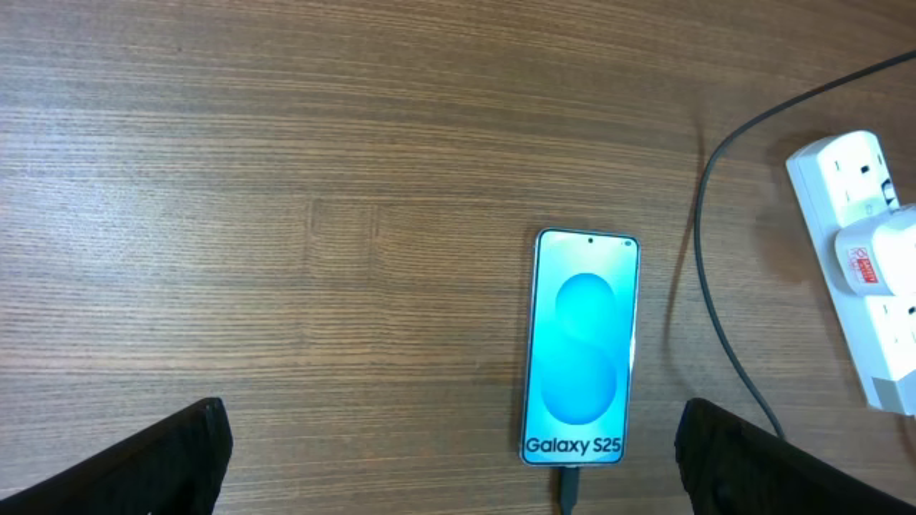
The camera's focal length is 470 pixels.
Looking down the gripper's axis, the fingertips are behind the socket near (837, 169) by 23.9 cm.
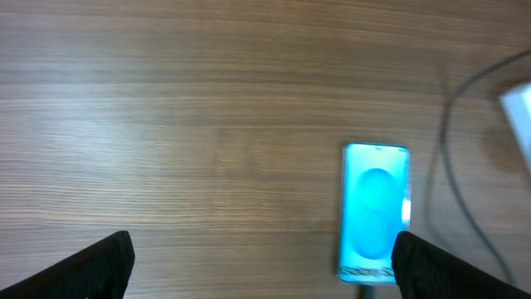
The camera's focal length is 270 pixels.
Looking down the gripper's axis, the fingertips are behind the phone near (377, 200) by 16.0 cm.
